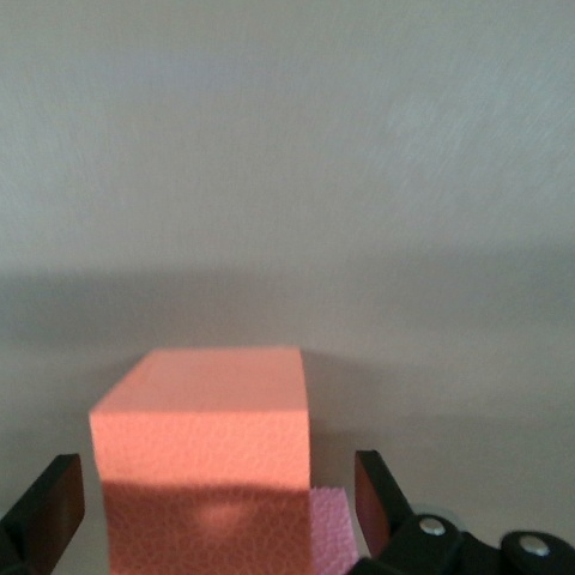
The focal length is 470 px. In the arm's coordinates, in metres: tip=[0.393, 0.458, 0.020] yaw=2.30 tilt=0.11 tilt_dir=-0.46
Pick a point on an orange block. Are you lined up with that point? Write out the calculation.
Orange block: pixel (201, 468)
Where the gripper would land: (220, 458)
Gap right in the picture ≈ 0.001 m
Gap up in the picture ≈ 0.018 m (as if seen from straight overhead; perspective puts the point's pixel below the landing spot)
Picture right, in the arm's axes = (cos(yaw), sin(yaw)) = (cos(2.30), sin(2.30)) = (-0.666, 0.746)
Picture up, in the arm's axes = (-sin(yaw), cos(yaw)) = (-0.746, -0.666)
Move = gap right × picture right + gap up × picture up = 0.001 × (-0.666, 0.746) + 0.018 × (-0.746, -0.666) = (-0.014, -0.011) m
Goal = tip + move = (0.393, 0.458) + (-0.014, -0.011) = (0.379, 0.447) m
Distance to move = √((-0.014)² + (-0.011)²) = 0.018 m
Lined up (within 0.02 m)? 0.018 < 0.02, so yes
